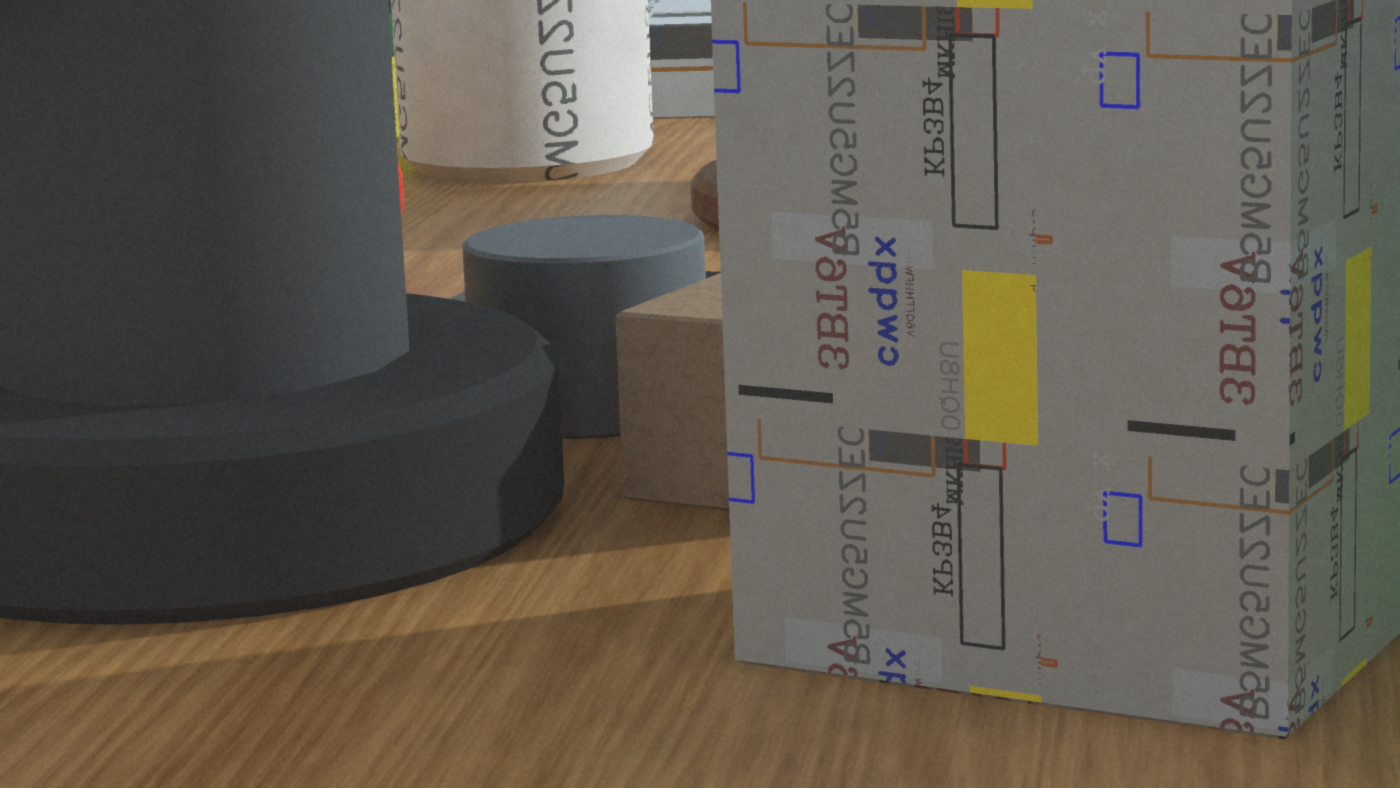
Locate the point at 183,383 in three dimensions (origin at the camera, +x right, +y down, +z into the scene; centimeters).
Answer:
(-9.7, -0.2, 59.3)

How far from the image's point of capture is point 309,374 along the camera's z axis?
0.601 metres

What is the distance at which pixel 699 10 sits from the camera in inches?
47.44

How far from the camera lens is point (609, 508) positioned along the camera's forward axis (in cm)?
64.2

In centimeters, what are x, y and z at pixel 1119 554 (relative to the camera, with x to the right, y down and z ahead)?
(6.7, 2.5, 50.0)

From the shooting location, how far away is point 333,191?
60.0cm

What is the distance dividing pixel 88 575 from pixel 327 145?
0.306 ft

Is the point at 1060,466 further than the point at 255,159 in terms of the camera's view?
No

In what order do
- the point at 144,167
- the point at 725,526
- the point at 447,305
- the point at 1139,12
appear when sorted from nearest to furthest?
the point at 1139,12
the point at 144,167
the point at 725,526
the point at 447,305

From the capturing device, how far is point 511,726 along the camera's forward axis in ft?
1.684

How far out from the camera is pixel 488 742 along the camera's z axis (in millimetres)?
506

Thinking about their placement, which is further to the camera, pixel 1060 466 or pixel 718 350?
pixel 718 350

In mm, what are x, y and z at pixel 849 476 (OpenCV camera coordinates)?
(25, 14, 521)

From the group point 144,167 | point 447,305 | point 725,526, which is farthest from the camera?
point 447,305

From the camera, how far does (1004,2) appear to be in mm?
488

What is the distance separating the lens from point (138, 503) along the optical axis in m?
0.567

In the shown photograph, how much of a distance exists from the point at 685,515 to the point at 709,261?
27.0 cm

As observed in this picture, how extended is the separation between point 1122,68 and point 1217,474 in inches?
2.54

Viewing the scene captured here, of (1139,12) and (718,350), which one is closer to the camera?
(1139,12)

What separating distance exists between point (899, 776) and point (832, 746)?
1.8 centimetres

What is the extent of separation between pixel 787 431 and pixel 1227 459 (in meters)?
0.077

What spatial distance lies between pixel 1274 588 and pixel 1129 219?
0.061 m

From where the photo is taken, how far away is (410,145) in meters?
1.057
